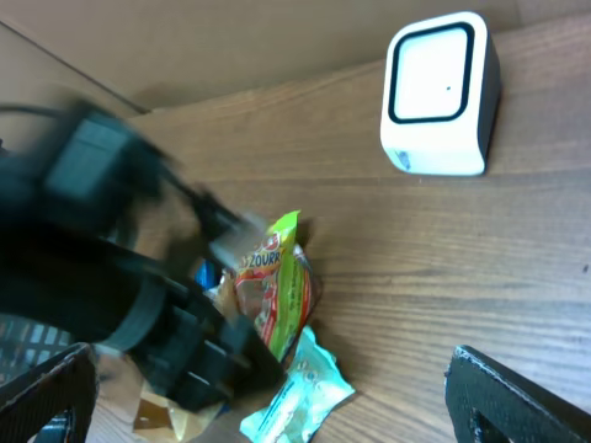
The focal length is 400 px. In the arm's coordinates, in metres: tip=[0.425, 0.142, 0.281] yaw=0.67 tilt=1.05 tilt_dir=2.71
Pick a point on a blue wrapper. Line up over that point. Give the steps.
Blue wrapper: at (315, 389)
Spot straight below the gripper: (506, 399)
Offset right in the picture ≈ -0.154 m
Offset up in the picture ≈ 0.011 m
Picture right, in the arm's axes = (cos(yaw), sin(yaw)) = (cos(0.67), sin(0.67)) = (0.784, 0.621)
Picture up, in the arm's axes = (-sin(yaw), cos(yaw)) = (-0.621, 0.784)
Move = offset right * picture right + offset up * picture up = -0.154 * (0.784, 0.621) + 0.011 * (-0.621, 0.784) = (-0.128, -0.087) m
Goal = tip + move = (0.425, 0.142) + (-0.128, -0.087) = (0.297, 0.055) m
Length of the move = sqrt((-0.128)^2 + (-0.087)^2) = 0.155 m
Lined up to begin with (within 0.02 m)? 0.155 >= 0.02, so no
